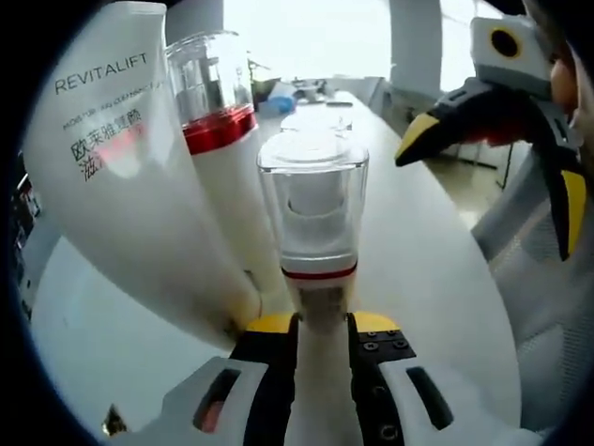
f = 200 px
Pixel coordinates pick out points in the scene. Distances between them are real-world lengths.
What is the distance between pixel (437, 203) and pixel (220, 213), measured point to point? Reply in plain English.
Close to 9.8 inches.

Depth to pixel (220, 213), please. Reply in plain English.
Depth: 3.3 inches.

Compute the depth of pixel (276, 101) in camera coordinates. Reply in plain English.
I'd estimate 25.7 inches.

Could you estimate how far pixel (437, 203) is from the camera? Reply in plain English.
Approximately 8.2 inches.

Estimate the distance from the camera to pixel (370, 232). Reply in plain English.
Close to 7.4 inches.

